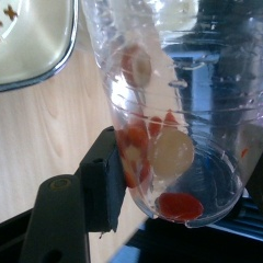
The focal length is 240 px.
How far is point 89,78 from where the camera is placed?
1.120ft

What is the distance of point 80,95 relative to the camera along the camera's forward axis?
0.331 m

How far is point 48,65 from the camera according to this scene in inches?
5.33

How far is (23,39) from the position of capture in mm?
141

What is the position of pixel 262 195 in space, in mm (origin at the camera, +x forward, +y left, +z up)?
(78, -46, -23)

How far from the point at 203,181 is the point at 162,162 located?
14 mm

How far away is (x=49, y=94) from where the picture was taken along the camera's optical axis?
290 millimetres

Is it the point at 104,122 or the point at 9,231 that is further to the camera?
the point at 104,122

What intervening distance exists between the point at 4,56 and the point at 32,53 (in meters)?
0.013

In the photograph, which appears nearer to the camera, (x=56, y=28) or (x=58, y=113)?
(x=56, y=28)

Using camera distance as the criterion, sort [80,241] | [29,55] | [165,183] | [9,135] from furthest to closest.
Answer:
[9,135] → [29,55] → [165,183] → [80,241]

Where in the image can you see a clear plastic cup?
[192, 103]

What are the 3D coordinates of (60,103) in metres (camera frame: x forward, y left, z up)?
(0.305, 0.085, 0.034)

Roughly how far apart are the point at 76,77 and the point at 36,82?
0.652 feet

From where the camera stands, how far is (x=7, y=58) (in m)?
0.130

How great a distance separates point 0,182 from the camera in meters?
0.253

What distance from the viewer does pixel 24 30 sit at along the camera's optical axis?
0.143 m
